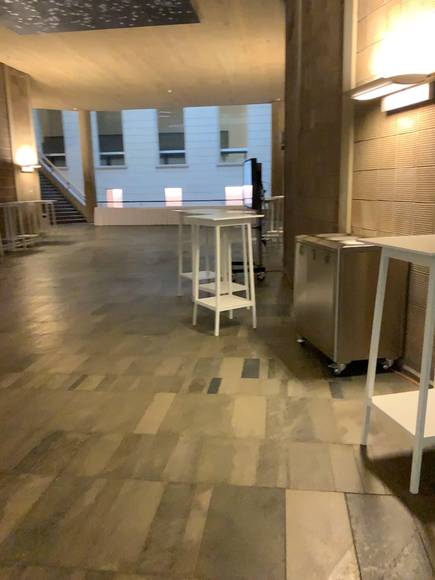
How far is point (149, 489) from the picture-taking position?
238 cm

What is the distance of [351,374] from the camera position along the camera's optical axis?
3762 millimetres

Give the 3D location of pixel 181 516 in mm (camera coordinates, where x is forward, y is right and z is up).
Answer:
(2178, -160, -1054)

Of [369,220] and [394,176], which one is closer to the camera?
[394,176]

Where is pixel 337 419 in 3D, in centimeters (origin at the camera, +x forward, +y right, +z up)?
(303, 76, -85)

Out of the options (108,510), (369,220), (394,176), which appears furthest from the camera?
(369,220)

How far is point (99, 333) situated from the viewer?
193 inches

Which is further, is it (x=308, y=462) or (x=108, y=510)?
(x=308, y=462)

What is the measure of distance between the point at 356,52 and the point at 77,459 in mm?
3889

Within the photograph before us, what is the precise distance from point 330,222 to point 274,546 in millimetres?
3520

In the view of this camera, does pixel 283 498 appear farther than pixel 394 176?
No

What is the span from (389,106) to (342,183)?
3.26 ft

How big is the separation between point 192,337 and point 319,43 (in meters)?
3.24

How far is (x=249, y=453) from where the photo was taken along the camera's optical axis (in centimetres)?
269

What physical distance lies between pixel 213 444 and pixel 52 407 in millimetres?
1197

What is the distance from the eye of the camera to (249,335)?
4793 mm

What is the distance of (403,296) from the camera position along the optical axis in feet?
12.1

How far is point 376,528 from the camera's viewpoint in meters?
2.08

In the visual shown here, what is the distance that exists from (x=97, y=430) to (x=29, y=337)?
7.04ft

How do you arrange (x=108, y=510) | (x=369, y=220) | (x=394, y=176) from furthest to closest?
1. (x=369, y=220)
2. (x=394, y=176)
3. (x=108, y=510)

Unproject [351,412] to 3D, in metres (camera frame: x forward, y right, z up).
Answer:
(3.11, 0.87, -0.83)

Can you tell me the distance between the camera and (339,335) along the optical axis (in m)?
3.69

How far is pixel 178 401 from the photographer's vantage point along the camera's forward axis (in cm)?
336
